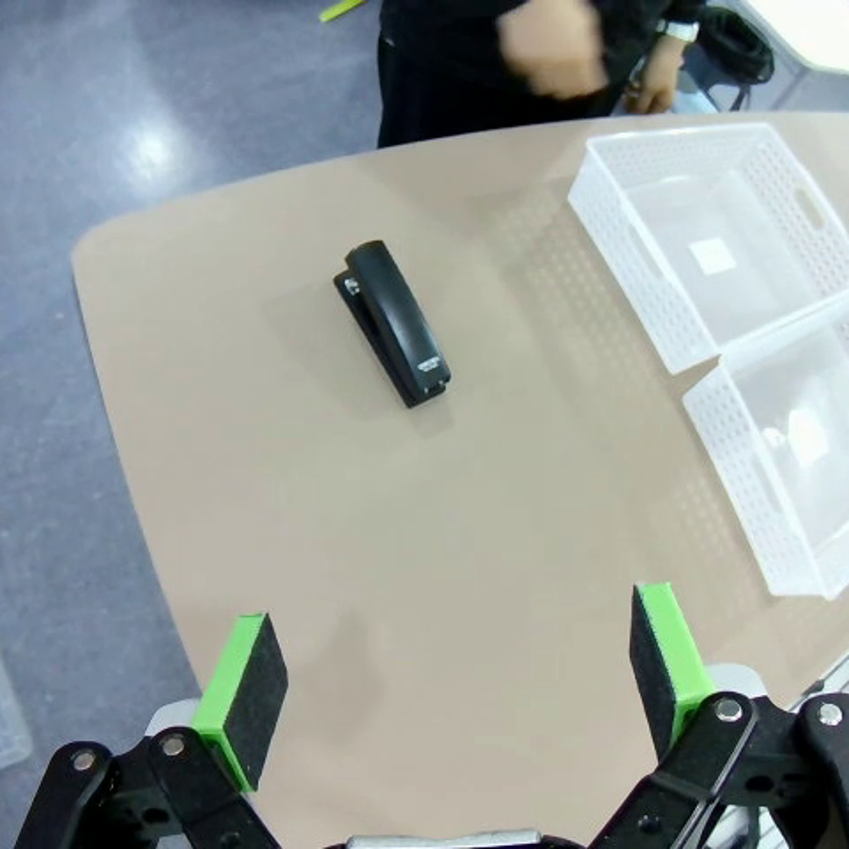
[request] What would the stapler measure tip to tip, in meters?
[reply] Around 0.119 m.
